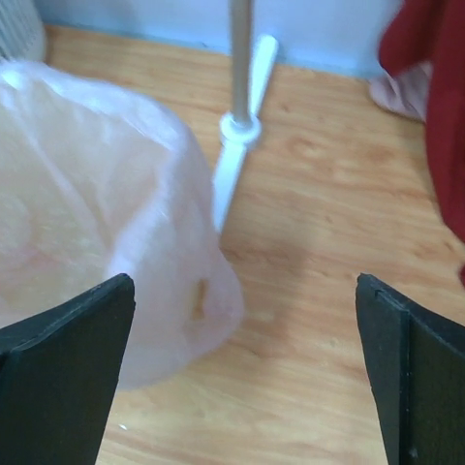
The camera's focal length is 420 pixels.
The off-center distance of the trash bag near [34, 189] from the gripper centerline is 0.21 m left.
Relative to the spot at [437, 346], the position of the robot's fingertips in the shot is higher.
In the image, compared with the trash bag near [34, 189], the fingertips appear lower.
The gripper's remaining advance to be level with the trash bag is 0.21 m.
